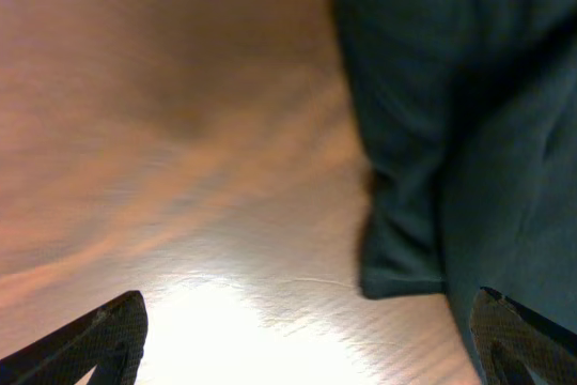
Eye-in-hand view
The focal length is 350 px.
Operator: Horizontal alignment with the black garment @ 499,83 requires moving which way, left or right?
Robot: right
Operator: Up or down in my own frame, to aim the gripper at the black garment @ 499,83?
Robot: up
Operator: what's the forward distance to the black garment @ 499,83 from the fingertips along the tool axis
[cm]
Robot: 12.6
